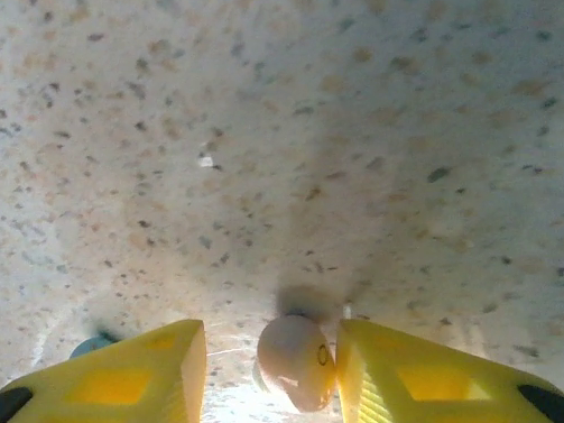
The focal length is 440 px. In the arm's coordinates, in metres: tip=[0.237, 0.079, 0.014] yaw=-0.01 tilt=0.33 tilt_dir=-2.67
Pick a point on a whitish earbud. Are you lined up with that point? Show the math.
Whitish earbud: at (297, 362)
Going straight down, the gripper lands at: (270, 341)
Error right in the image ≈ 0.008 m
Error up in the image ≈ 0.004 m
Image right, in the arm's axes = (cos(yaw), sin(yaw)) = (cos(-0.01), sin(-0.01)) = (1.000, -0.010)
Image up, in the arm's axes = (-sin(yaw), cos(yaw)) = (0.010, 1.000)
Move = error right × image right + error up × image up = 0.008 × (1.000, -0.010) + 0.004 × (0.010, 1.000) = (0.008, 0.004) m
New position = tip + move = (0.237, 0.079) + (0.008, 0.004) = (0.245, 0.083) m
Length of the move = √(0.008² + 0.004²) = 0.009 m
Lined up (within 0.02 m)? 0.009 < 0.02, so yes
